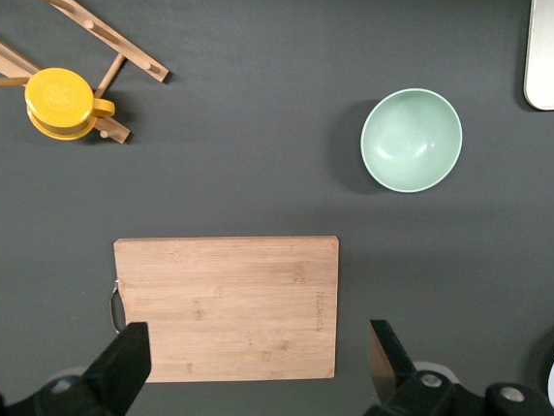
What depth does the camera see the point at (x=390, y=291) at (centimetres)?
About 59.3cm from the camera.
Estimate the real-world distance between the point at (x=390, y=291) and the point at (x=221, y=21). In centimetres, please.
Straight line: 46.9cm.
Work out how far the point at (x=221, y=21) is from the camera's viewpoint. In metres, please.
The camera is 0.498m from the point at (x=221, y=21).
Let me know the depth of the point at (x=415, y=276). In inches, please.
The depth is 23.2in.
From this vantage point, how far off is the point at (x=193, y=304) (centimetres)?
That's 57.7cm.
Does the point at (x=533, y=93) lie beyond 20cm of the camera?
yes
